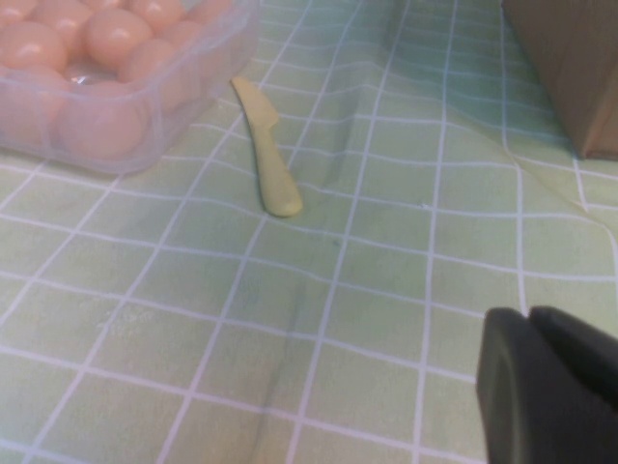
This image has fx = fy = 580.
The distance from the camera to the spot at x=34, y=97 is three hundred twenty-one millimetres.
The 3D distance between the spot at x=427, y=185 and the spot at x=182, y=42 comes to one hundred ninety-six millimetres.
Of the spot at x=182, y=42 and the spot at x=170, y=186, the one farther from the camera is the spot at x=182, y=42.
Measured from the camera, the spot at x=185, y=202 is three hundred thirty-four millimetres away.
